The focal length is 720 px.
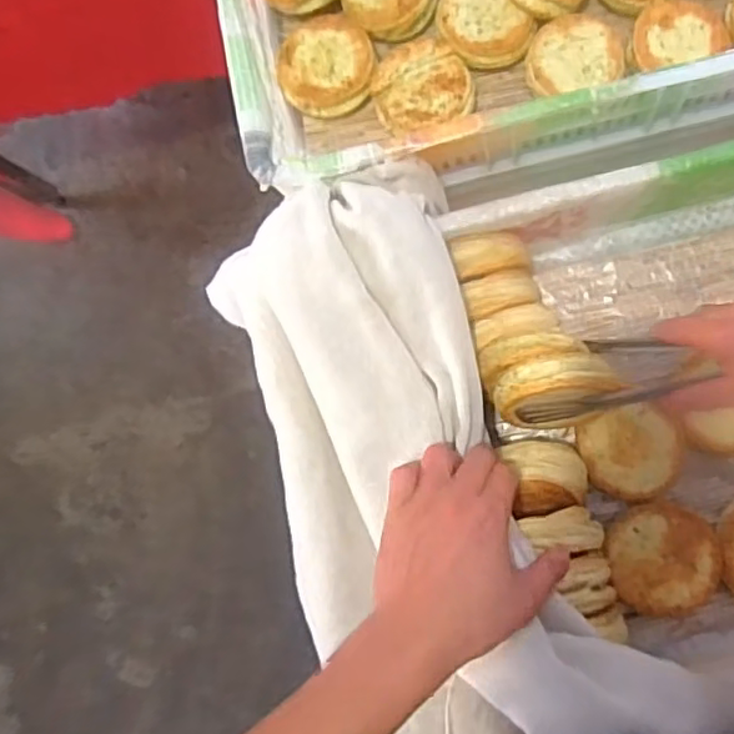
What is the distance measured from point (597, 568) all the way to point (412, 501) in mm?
187

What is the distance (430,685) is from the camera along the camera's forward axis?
46.0 cm

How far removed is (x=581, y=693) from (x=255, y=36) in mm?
612

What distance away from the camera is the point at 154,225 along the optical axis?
170.8 cm

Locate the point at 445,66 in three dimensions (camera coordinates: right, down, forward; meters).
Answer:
(0.082, -0.299, 0.681)

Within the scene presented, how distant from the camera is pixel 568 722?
0.476 m

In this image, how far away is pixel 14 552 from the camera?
64.79 inches

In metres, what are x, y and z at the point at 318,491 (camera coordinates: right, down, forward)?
(-0.026, 0.091, 0.586)

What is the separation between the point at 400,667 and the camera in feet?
1.509

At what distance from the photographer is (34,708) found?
1696 mm

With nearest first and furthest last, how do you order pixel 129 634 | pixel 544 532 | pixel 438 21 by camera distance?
pixel 544 532, pixel 438 21, pixel 129 634

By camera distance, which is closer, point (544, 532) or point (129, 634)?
point (544, 532)

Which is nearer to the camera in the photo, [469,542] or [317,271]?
[469,542]

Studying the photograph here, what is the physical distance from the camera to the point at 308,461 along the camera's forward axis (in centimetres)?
58.7

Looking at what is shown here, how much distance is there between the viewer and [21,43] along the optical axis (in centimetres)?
118.1

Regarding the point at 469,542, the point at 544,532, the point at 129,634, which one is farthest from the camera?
the point at 129,634

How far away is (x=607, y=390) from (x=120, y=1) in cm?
100.5

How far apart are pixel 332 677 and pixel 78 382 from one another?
4.505ft

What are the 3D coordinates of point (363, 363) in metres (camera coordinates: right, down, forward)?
(0.006, -0.005, 0.564)

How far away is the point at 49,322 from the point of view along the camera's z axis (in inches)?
68.91

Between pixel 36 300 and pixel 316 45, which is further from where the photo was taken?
pixel 36 300

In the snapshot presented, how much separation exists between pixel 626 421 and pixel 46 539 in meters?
1.363

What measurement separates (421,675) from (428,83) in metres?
0.517
